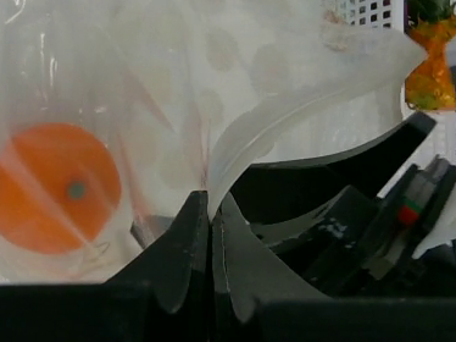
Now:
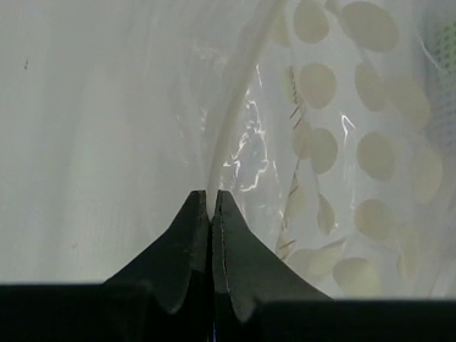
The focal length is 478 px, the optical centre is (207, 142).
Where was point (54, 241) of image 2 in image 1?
out of view
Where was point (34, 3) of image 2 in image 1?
out of view
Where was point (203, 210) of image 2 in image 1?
on the gripper
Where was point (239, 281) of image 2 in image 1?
on the gripper
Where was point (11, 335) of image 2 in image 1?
on the gripper
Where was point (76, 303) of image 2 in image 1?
on the gripper
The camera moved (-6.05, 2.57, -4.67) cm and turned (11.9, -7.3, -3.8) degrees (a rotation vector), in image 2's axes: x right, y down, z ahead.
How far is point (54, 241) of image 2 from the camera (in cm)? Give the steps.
In image 1: out of view, so can't triangulate
Estimated depth ≈ 29.3 cm
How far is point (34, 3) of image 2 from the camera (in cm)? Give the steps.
In image 1: out of view, so can't triangulate
Estimated depth ≈ 30.5 cm
